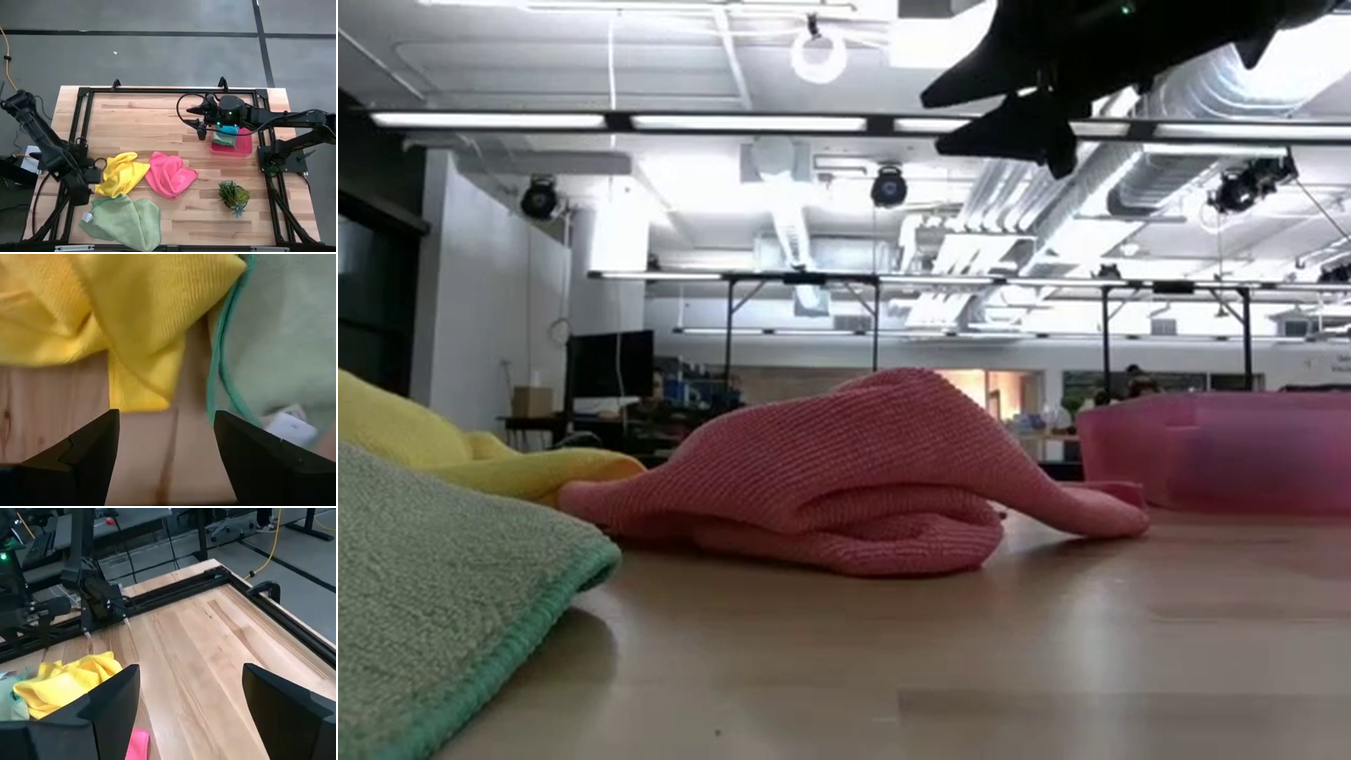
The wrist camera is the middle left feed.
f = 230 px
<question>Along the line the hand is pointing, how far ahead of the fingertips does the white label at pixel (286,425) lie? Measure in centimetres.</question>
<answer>5.8 cm more.</answer>
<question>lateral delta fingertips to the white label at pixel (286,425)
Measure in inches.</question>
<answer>3.8 in to the right, more or less.</answer>
